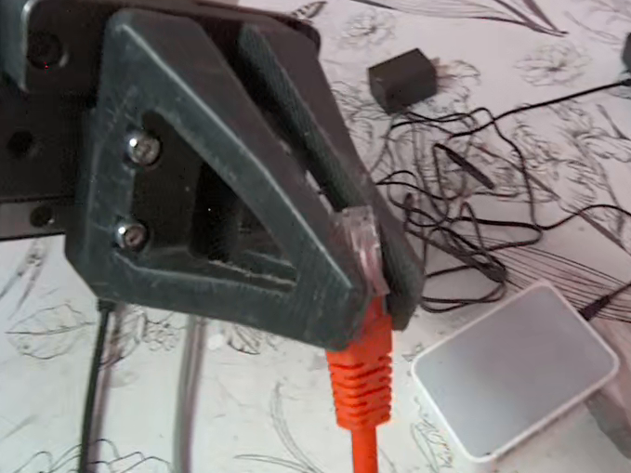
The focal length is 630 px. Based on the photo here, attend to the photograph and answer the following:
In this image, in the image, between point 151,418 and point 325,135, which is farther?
point 151,418

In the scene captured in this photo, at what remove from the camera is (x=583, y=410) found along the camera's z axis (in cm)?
34.4

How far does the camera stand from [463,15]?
1.939 feet

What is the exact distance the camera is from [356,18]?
614mm

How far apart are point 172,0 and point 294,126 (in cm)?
4.6

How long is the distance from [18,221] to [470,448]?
247 millimetres

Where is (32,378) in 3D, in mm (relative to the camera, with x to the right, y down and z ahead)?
(-180, 86, 425)

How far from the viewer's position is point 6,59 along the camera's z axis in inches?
5.54

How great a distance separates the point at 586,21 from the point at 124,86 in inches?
20.81

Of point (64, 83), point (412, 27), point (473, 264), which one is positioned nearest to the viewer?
point (64, 83)

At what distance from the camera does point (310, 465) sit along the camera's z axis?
35.7 centimetres

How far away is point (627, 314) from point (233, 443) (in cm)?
25.2

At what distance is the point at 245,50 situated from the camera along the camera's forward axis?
0.160 metres

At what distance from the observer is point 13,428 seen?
40.4cm

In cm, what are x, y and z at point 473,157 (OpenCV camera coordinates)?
(12.4, -5.7, 47.8)

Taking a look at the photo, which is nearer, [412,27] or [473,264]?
[473,264]

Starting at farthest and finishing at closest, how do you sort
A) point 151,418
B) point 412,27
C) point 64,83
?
1. point 412,27
2. point 151,418
3. point 64,83

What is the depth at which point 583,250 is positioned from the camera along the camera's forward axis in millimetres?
410

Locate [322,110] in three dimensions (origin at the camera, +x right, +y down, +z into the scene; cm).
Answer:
(0.2, -2.8, 14.8)

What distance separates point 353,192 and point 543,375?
25.1 centimetres

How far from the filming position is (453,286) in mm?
411
